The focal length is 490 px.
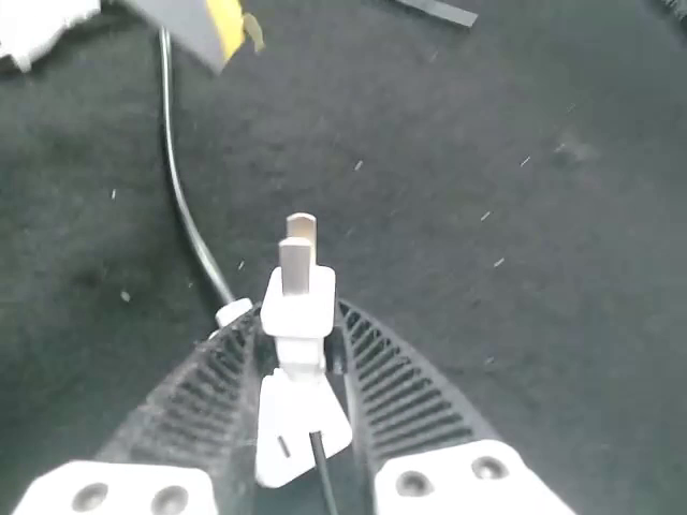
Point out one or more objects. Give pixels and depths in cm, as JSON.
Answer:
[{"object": "held plug", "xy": [294, 359], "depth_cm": 11.8}]

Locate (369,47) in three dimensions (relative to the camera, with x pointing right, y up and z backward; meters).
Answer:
(0.015, 0.097, -0.233)

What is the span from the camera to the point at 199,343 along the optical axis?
6.45 inches

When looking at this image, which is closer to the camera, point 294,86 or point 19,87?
point 19,87

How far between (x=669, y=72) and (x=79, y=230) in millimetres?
350

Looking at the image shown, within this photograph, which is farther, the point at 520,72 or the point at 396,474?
the point at 520,72

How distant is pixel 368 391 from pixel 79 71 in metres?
0.17

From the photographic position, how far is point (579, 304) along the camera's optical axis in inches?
8.66

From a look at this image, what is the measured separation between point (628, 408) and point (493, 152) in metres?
0.13

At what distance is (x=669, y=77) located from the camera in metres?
0.31

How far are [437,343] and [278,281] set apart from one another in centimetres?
9.8

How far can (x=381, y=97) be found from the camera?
225 millimetres

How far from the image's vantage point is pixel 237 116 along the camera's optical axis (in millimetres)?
198

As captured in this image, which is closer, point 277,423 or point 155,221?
point 277,423

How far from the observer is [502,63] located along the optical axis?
26.0 cm

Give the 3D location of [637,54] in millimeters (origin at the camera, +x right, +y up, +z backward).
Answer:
(188, 124, -306)

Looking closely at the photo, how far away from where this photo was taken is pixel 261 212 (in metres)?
0.19

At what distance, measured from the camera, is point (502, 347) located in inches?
7.86
